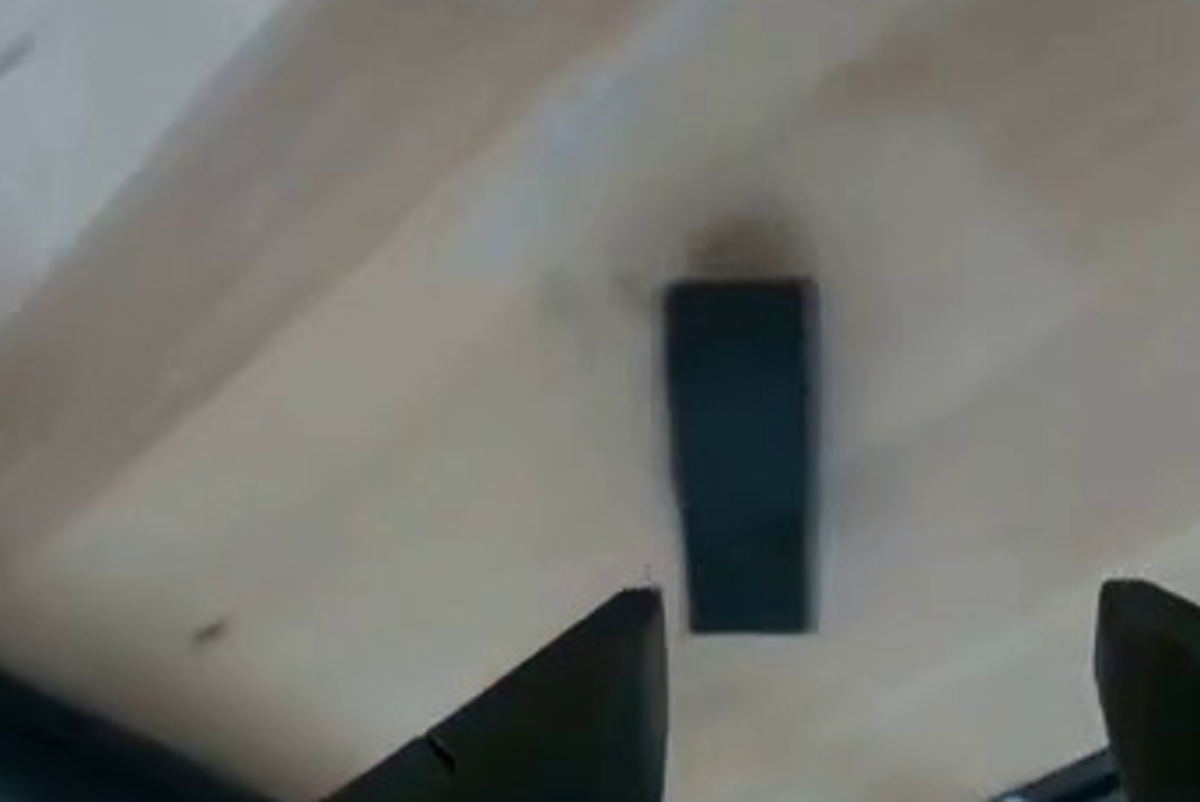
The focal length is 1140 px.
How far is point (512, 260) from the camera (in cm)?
15.5
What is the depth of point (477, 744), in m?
0.073
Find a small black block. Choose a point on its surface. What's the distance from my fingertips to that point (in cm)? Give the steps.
Where the fingertips would meet: pixel (876, 618), depth: about 11.0 cm
Small black block: pixel (743, 453), depth: about 16.1 cm
Forward = object depth - fingertip depth = 16.1 - 11.0 = 5.1 cm
Right of the fingertips: about -1.4 cm
Down from the fingertips: about -1.4 cm
Total distance = sqrt(forward^2 + right^2 + down^2) = sqrt(5.1^2 + (-1.4)^2 + (-1.4)^2) = 5.5 cm
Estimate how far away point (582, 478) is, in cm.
18.0
